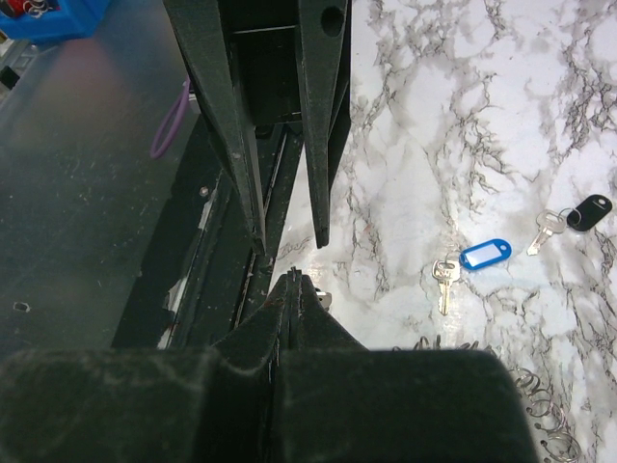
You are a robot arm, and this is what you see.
Give me the direct distance from the spot at <255, 412> to the blue-tagged key at pixel <482, 257>.
(A) 652mm (B) 343mm
Answer:
B
depth from camera for the blue-tagged key at pixel <482, 257>
(A) 351mm (B) 711mm
Answer:
A
What distance is the spot at <192, 145> from the camera at?
(A) 233mm (B) 494mm
Answer:
B
How much more remote from the camera is the spot at <5, 316> than the spot at <255, 412>?
(A) 248mm (B) 864mm (C) 376mm (D) 570mm
Answer:
C
What is the distance between the camera and the spot at <416, 404>?
(A) 52mm (B) 31mm
Answer:
B
How much more distant than the spot at <476, 300> is the spot at <420, 17>?
(A) 103mm (B) 349mm (C) 640mm (D) 190mm
Answer:
D
Could you estimate how far the spot at <415, 245> is from the camera?
(A) 991mm (B) 1614mm (C) 608mm (D) 373mm
Answer:
D
